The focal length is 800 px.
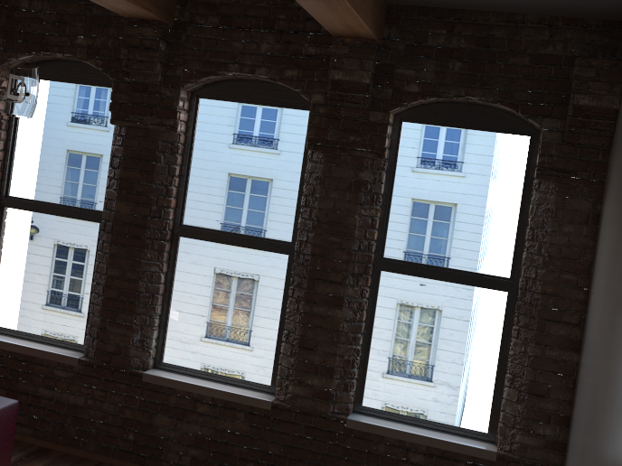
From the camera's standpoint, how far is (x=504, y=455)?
16.7 feet

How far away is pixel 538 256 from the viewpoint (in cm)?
503

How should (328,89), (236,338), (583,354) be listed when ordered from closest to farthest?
(583,354) → (328,89) → (236,338)

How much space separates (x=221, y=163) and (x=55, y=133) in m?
1.36

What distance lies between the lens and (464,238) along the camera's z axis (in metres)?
5.29

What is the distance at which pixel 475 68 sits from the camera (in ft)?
16.4

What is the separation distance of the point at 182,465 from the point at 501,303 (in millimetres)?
2438

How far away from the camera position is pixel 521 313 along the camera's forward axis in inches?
201

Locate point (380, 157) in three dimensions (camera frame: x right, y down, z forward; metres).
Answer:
(0.45, -0.49, 5.21)

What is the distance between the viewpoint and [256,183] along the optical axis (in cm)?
561

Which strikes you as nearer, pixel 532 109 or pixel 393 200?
pixel 532 109

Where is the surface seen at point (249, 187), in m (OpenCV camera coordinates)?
(-0.43, -0.32, 5.62)

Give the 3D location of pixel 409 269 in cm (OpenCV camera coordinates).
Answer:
(65, 24, 535)

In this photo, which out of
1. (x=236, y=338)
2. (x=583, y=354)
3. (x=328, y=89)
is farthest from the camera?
(x=236, y=338)

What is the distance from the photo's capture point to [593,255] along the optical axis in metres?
4.92

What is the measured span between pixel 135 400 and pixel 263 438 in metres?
0.96

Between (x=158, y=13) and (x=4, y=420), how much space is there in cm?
275

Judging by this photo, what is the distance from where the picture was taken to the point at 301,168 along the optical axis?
553 cm

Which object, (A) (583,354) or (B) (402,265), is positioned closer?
(A) (583,354)

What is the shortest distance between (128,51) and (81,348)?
7.28ft

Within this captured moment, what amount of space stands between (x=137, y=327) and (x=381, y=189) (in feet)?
6.49

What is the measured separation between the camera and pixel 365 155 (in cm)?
522

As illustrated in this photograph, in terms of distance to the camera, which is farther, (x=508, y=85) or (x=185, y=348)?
(x=185, y=348)
